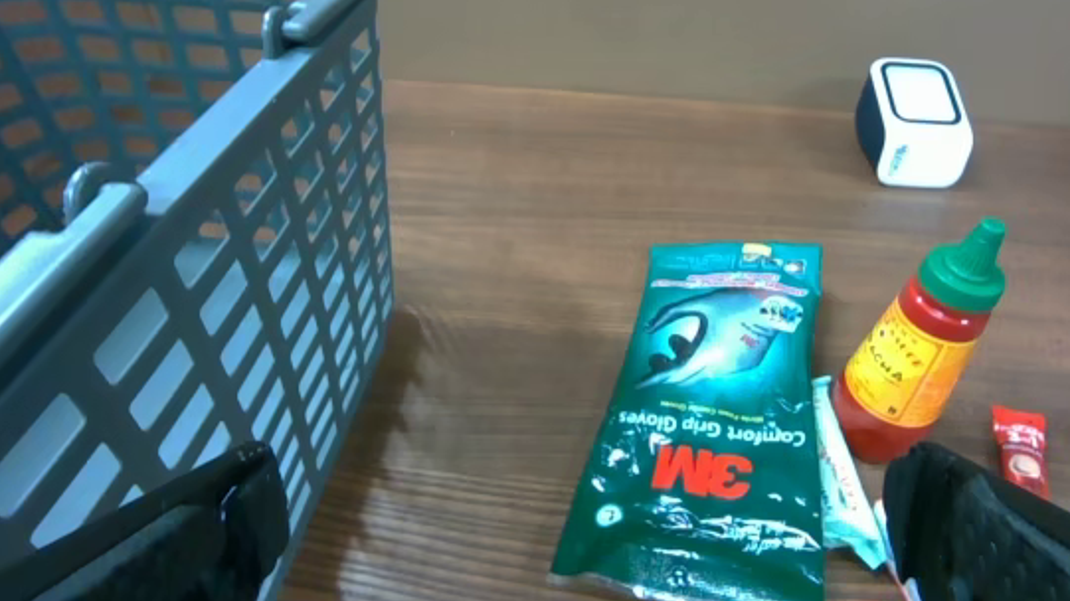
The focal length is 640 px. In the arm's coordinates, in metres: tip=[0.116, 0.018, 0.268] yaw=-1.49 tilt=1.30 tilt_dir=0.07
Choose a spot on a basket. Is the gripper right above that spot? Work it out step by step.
Basket: pixel (178, 238)
Spot straight below the gripper: below the picture
Gap right in the picture ≈ -0.123 m
Gap up in the picture ≈ 0.095 m
Picture right, in the arm's axes = (cos(yaw), sin(yaw)) = (cos(-1.49), sin(-1.49)) = (0.081, -0.997)
Picture up, in the arm's axes = (-sin(yaw), cos(yaw)) = (0.997, 0.081)
Move = gap right · picture right + gap up · picture up = -0.123 · (0.081, -0.997) + 0.095 · (0.997, 0.081) = (0.085, 0.130) m
Goal = tip + move = (0.116, 0.018) + (0.085, 0.130) = (0.201, 0.148) m
Distance to move = √(0.085² + 0.130²) = 0.155 m
Lined up (within 0.02 m)? 0.155 ≥ 0.02, so no
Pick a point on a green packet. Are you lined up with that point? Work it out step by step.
Green packet: pixel (693, 526)
Spot straight below the gripper: below the picture
Gap right in the picture ≈ 0.068 m
Gap up in the picture ≈ 0.112 m
Picture right, in the arm's axes = (cos(yaw), sin(yaw)) = (cos(-1.49), sin(-1.49)) = (0.081, -0.997)
Picture up, in the arm's axes = (-sin(yaw), cos(yaw)) = (0.997, 0.081)
Move = gap right · picture right + gap up · picture up = 0.068 · (0.081, -0.997) + 0.112 · (0.997, 0.081) = (0.117, -0.059) m
Goal = tip + move = (0.116, 0.018) + (0.117, -0.059) = (0.233, -0.041) m
Distance to move = √(0.117² + (-0.059)²) = 0.131 m
Lined up (within 0.02 m)? 0.131 ≥ 0.02, so no
